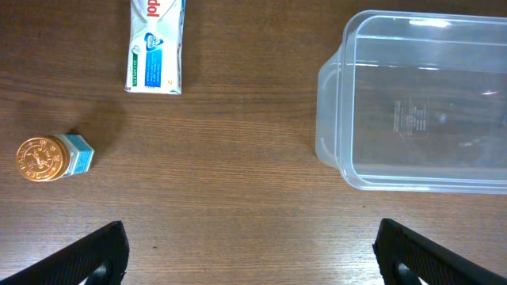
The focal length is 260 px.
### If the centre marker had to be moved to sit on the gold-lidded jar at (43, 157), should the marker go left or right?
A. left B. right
A.

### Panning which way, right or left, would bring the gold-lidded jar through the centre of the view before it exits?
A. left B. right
A.

